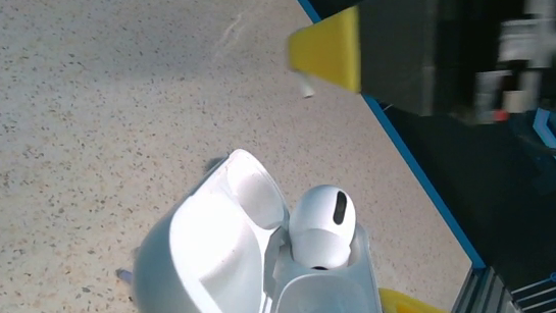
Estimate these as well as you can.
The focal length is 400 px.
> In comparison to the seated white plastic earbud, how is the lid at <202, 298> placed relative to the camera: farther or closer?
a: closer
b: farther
a
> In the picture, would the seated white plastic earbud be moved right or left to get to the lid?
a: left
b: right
a
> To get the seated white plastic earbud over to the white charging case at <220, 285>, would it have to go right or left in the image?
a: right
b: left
b
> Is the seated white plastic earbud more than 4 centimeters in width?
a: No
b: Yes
a
